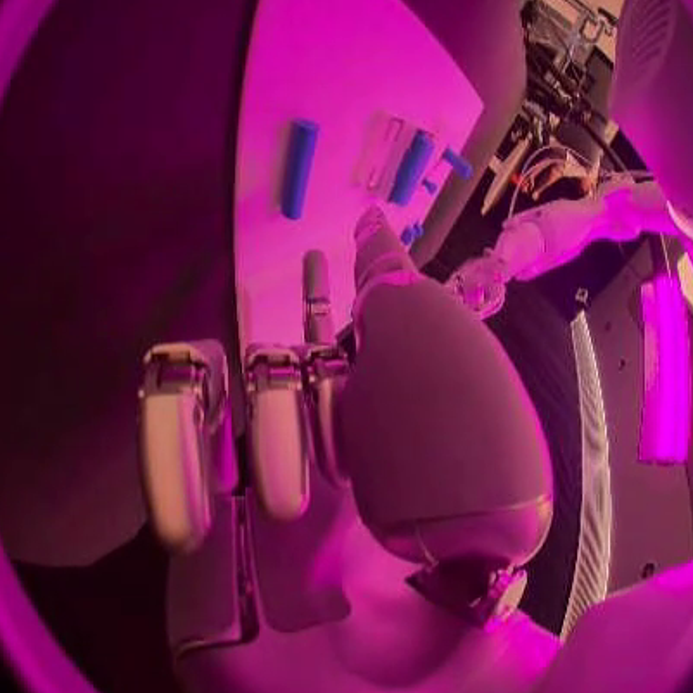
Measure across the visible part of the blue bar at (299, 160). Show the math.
Real span ≈ 4.9 cm
Edges: (289, 218), (306, 121)
Span in the image = √((306 − 289)² + (218 − 121)²) = 98 px
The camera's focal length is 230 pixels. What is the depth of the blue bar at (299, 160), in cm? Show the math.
Depth = focal length × real span ÷ span in the image = 230 × 4.9 ÷ 98 = 11.5 cm
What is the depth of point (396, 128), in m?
0.163
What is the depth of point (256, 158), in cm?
10.7
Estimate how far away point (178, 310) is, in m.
0.124
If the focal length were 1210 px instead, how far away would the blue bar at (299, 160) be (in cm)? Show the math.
Depth = focal length × real span ÷ span in the image = 1210 × 4.9 ÷ 98 = 60.5 cm
